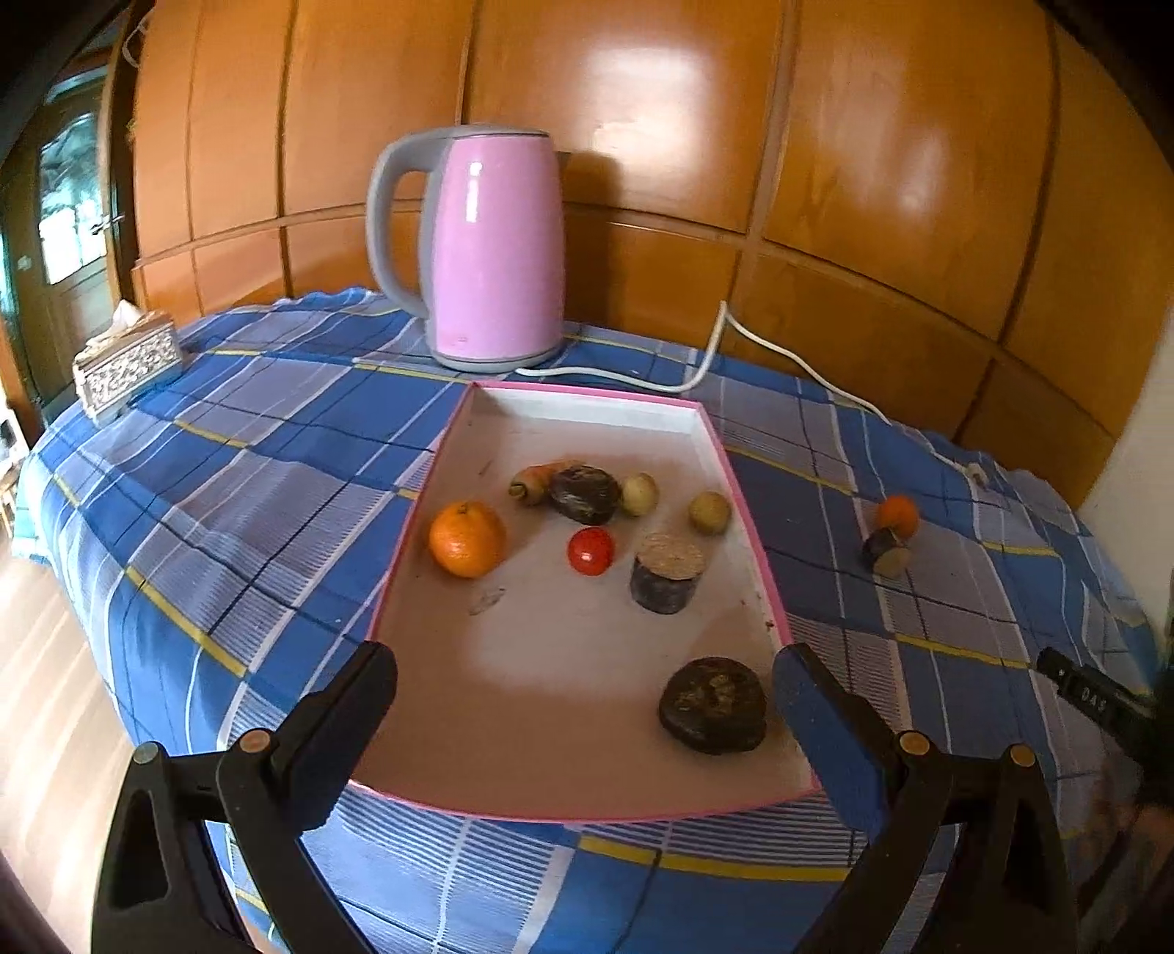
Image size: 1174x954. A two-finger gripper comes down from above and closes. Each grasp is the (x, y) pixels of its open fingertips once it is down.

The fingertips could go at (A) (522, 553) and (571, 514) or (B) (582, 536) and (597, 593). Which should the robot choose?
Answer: B

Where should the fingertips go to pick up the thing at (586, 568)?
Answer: [[558, 594], [625, 540]]

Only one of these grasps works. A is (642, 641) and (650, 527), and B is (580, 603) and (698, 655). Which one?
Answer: A

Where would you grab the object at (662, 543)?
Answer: [[613, 564], [712, 598]]

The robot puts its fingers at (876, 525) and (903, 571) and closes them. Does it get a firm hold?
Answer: Yes

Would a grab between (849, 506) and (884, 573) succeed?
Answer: No

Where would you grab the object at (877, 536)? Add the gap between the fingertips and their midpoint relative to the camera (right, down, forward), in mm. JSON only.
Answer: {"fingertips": [[878, 525], [900, 570]], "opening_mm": 45, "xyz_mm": [218, 26, 268]}

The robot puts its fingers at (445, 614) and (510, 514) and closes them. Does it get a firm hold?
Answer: Yes

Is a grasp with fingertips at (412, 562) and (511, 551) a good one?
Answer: No

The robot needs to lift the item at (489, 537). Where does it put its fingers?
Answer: [[441, 605], [508, 520]]

